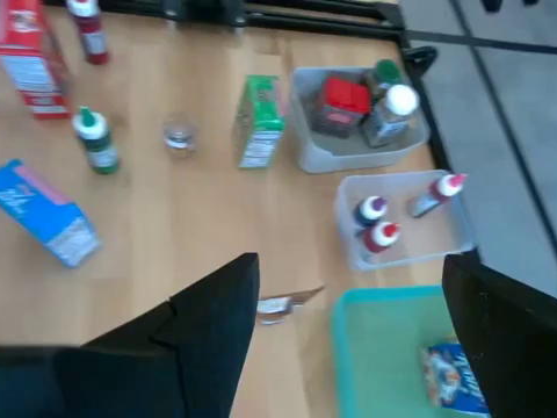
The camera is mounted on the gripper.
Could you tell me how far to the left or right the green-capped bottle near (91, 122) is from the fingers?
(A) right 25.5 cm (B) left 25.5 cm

B

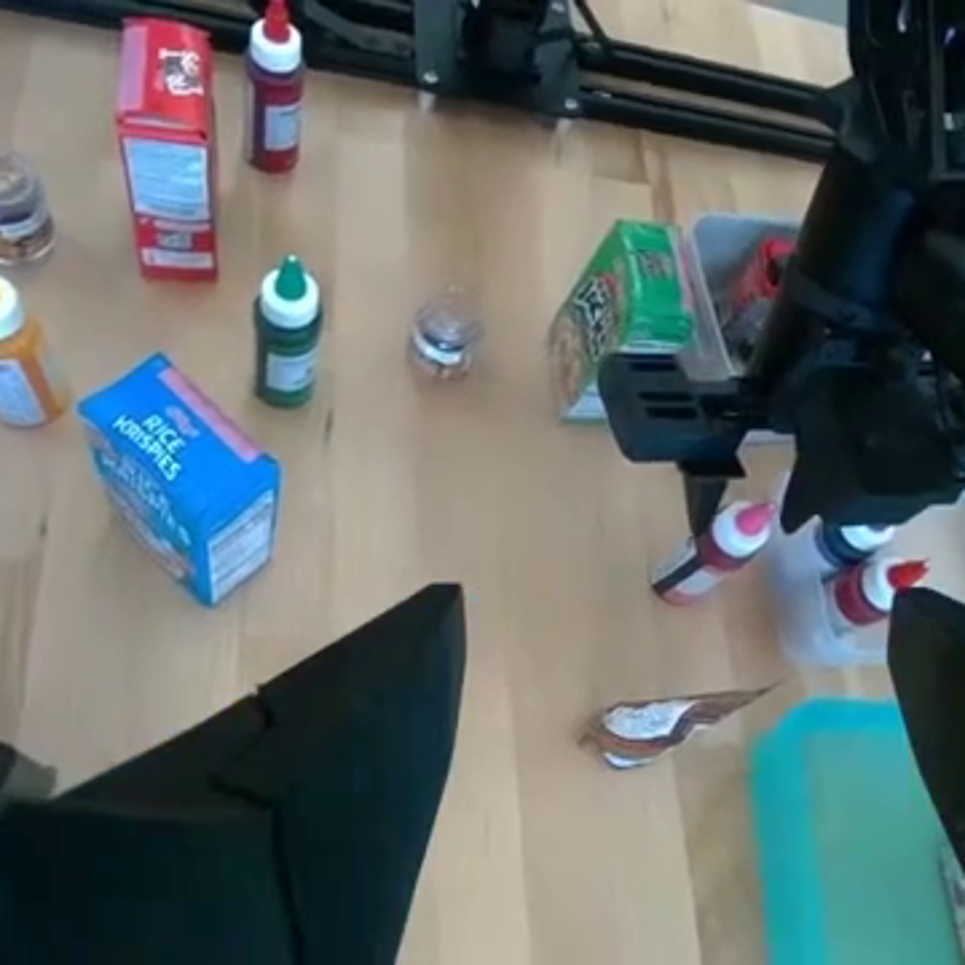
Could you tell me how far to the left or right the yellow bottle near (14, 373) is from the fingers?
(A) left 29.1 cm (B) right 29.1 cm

A

